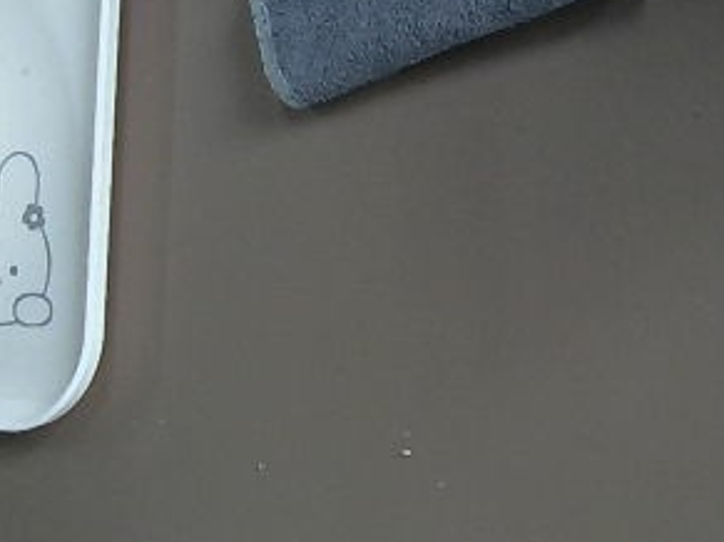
1. How long would a straight line from the spot at pixel (702, 309) to the spot at pixel (324, 491) be, in centimeters?
13.2
2. How long would a straight line from the spot at pixel (610, 65) to the spot at pixel (449, 441) be, in centimeters?
12.0
3. If you measured from the camera, would the spot at pixel (570, 162) or the spot at pixel (28, 426) be closer?
spot at pixel (570, 162)
4. how far away is the spot at pixel (620, 93) from the camera in this shot
(in centimeters)
32.1
5. Give the depth of the spot at pixel (449, 441) relative to the camera. (in centimeters)
34.1
